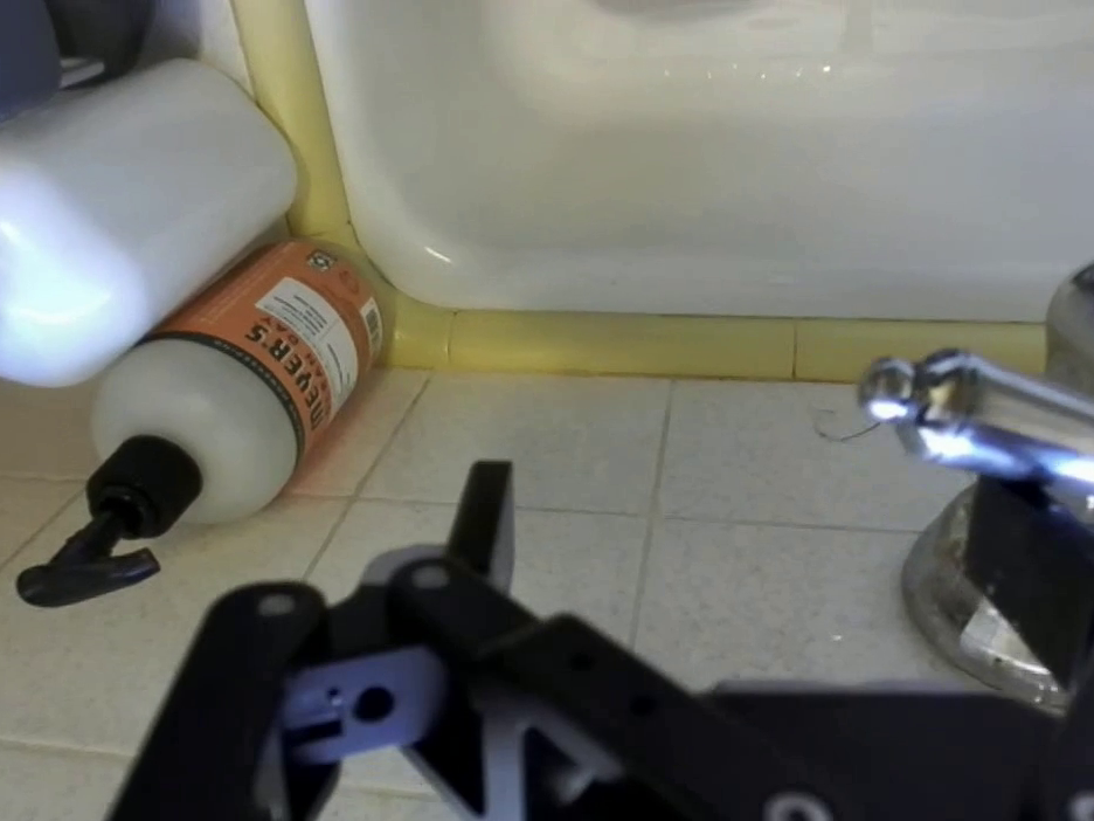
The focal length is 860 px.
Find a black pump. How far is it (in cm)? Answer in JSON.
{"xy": [133, 495], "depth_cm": 25.4}
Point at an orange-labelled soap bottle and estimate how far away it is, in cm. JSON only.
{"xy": [233, 388], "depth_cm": 27.7}
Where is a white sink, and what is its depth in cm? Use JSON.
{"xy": [711, 200], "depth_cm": 40.8}
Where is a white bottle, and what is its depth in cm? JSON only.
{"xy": [99, 225], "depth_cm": 24.8}
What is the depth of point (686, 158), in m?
0.440
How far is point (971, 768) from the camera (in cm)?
8.4
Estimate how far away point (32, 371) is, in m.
0.250
